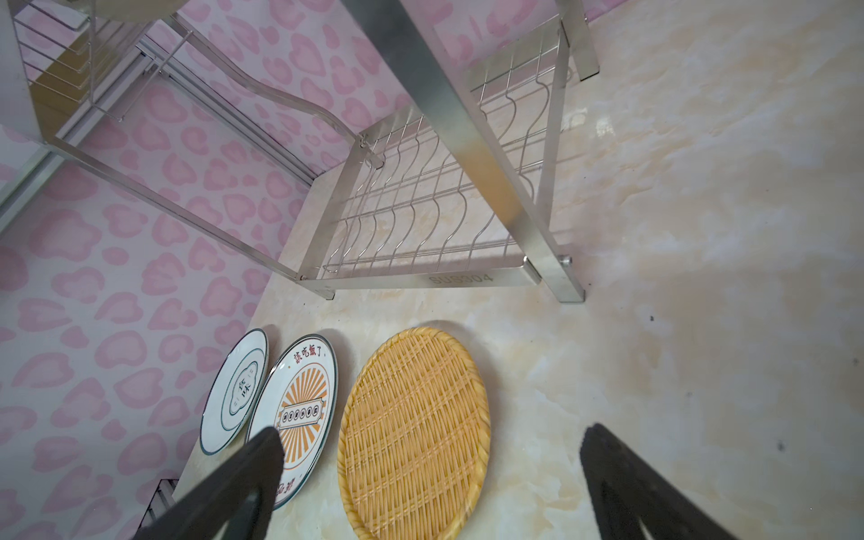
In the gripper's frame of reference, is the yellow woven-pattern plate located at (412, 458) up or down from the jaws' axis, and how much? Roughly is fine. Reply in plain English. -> Shift 18 centimeters down.
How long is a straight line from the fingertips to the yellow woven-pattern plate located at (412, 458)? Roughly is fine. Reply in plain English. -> Close to 21 centimeters.
